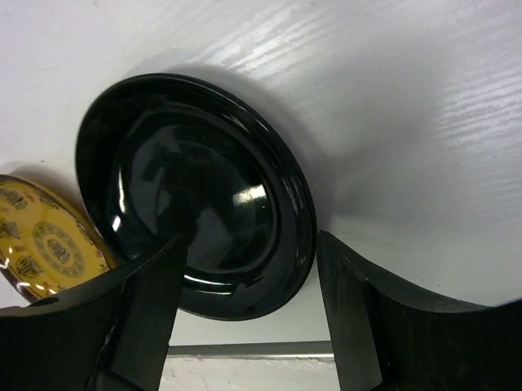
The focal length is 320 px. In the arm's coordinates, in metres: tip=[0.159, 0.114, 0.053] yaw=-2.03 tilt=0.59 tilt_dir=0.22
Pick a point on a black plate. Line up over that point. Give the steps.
Black plate: at (176, 158)
Where the gripper would land: (269, 218)
Error right in the image ≈ -0.054 m
Error up in the image ≈ 0.027 m
Image right, in the arm's axes = (cos(yaw), sin(yaw)) = (cos(-2.03), sin(-2.03)) = (-0.443, -0.896)
Image up, in the arm's axes = (-sin(yaw), cos(yaw)) = (0.896, -0.443)
Move = error right × image right + error up × image up = -0.054 × (-0.443, -0.896) + 0.027 × (0.896, -0.443) = (0.048, 0.036) m
New position = tip + move = (0.159, 0.114) + (0.048, 0.036) = (0.207, 0.150) m
Length of the move = √(0.048² + 0.036²) = 0.060 m
Lined up already (within 0.02 m)? 0.060 ≥ 0.02, so no
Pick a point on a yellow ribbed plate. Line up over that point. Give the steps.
Yellow ribbed plate: at (51, 250)
Where the gripper would land: (269, 218)
Error right in the image ≈ -0.200 m
Error up in the image ≈ -0.071 m
Image right, in the arm's axes = (cos(yaw), sin(yaw)) = (cos(-2.03), sin(-2.03)) = (-0.443, -0.896)
Image up, in the arm's axes = (-sin(yaw), cos(yaw)) = (0.896, -0.443)
Move = error right × image right + error up × image up = -0.200 × (-0.443, -0.896) + (-0.071) × (0.896, -0.443) = (0.025, 0.211) m
New position = tip + move = (0.159, 0.114) + (0.025, 0.211) = (0.184, 0.325) m
Length of the move = √(0.025² + 0.211²) = 0.212 m
Lined up already (within 0.02 m)? 0.212 ≥ 0.02, so no
